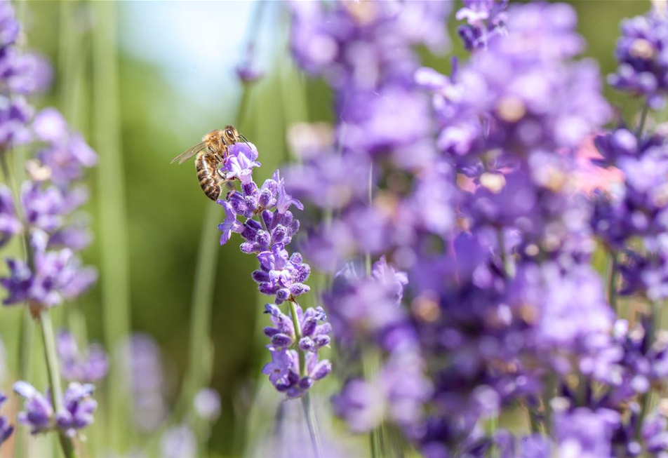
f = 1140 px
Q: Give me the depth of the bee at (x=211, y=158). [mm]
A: Around 228 millimetres.
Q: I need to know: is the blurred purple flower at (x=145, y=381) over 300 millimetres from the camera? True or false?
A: True.
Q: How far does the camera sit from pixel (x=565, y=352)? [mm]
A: Around 127 millimetres.
